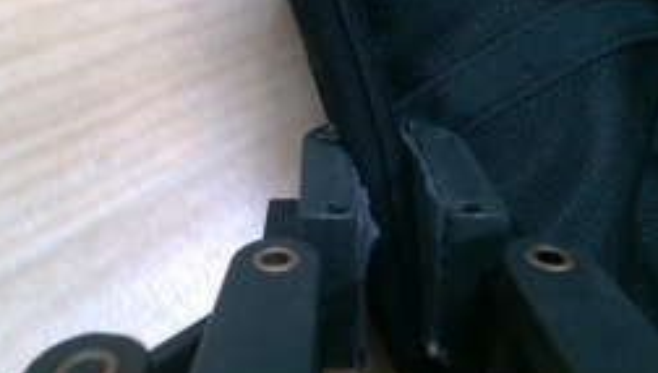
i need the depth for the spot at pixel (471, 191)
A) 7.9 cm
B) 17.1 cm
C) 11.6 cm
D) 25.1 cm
A
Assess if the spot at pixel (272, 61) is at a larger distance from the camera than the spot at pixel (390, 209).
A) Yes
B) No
A
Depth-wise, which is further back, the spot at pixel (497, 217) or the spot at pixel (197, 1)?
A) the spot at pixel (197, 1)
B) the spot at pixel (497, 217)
A
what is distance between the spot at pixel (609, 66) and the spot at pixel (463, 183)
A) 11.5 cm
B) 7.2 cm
B
